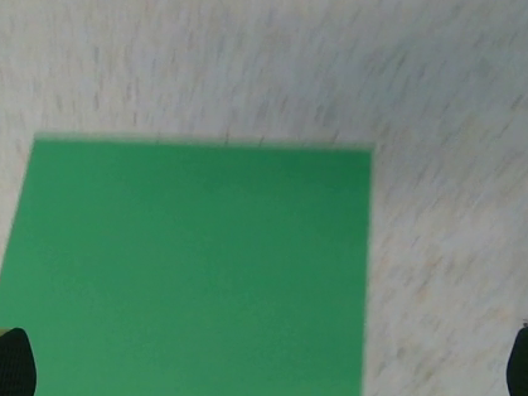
### The sheet at pixel (192,291) is how far from the camera? Reply in plain English.
Seen from the camera, the sheet at pixel (192,291) lies at a depth of 246 millimetres.

### Before grasping the sheet at pixel (192,291), should you move the gripper right? (Y/N)
N

